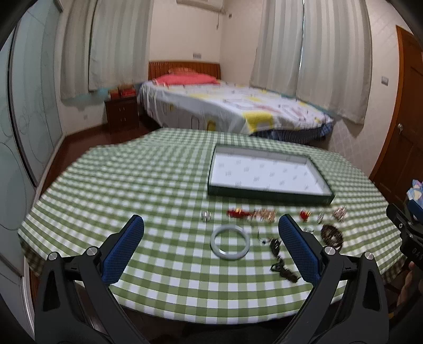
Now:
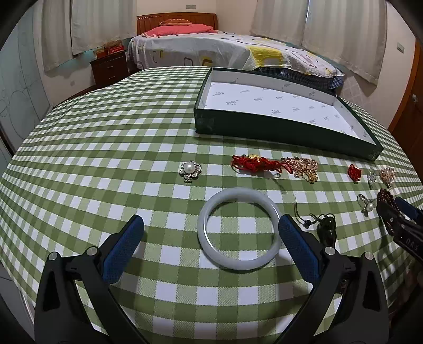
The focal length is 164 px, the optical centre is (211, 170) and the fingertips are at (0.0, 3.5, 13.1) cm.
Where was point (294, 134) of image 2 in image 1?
[265, 195]
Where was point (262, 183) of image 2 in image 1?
[241, 222]
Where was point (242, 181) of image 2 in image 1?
[231, 221]
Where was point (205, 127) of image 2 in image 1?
[213, 192]
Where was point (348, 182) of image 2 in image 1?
[298, 221]
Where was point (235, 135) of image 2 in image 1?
[229, 196]
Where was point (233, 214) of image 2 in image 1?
[226, 236]
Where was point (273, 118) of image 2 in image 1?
[252, 190]
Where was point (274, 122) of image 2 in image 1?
[252, 191]
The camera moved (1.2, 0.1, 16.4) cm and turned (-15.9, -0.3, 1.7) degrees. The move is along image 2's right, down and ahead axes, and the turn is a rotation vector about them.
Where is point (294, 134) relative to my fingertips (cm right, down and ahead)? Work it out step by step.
Match in image 1: (265, 195)
Lens distortion: too large to triangulate
Depth by eye ≈ 18.1 cm
Right of the camera ≈ 10.3 cm
Down from the camera ≈ -4.5 cm
Offset = (right, down, depth) - fingertips = (10.3, -4.5, 18.1) - (0.0, 3.5, 13.1) = (10.3, -8.0, 5.0) cm
Between the fingers? no
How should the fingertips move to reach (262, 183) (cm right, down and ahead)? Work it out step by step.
Match in image 1: (241, 222)
Lens distortion: too large to triangulate
Depth by eye ≈ 15.3 cm
Right of the camera ≈ 4.9 cm
Down from the camera ≈ 1.3 cm
Offset = (right, down, depth) - fingertips = (4.9, 1.3, 15.3) - (0.0, 3.5, 13.1) = (4.9, -2.2, 2.2) cm
Between the fingers? no
